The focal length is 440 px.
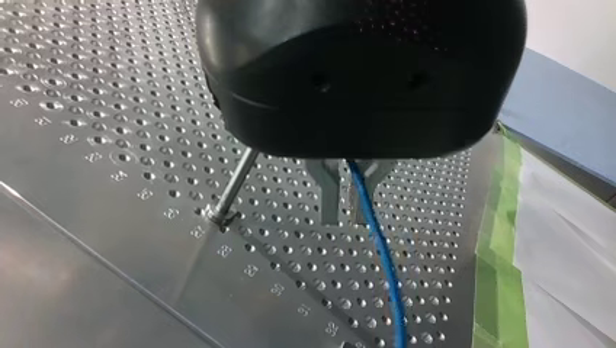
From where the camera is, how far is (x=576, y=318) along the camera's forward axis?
0.419 metres

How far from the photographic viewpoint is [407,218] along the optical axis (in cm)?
40.5

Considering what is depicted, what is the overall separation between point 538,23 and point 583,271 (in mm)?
802

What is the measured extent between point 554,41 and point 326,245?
108.4 cm

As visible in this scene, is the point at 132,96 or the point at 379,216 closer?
the point at 132,96

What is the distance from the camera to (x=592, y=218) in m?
0.692

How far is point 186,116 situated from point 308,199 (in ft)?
0.386

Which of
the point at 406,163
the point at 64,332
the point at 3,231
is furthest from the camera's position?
the point at 406,163

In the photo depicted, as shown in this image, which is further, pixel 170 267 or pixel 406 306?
pixel 406 306

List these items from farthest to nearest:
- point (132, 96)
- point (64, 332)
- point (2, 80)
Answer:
1. point (132, 96)
2. point (2, 80)
3. point (64, 332)

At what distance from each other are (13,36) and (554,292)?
51.8cm

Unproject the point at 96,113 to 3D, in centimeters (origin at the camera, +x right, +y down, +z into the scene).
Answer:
(-15.0, -5.1, 30.8)

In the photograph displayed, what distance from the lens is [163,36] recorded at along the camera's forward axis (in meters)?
0.435

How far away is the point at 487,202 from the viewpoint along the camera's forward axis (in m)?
0.517

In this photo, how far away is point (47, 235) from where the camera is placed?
0.221 m

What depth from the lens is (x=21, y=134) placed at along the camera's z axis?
0.260 metres

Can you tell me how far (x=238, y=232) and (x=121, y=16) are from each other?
273 mm

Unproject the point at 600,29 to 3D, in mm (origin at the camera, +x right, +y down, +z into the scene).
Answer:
(718, -395, 1100)

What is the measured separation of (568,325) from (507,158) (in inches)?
13.20

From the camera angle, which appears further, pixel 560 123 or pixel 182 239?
pixel 560 123

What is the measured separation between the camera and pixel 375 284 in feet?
1.025

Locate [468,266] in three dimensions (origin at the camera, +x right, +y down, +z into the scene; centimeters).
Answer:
(13.8, 6.9, 39.2)

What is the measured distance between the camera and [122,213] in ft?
0.830
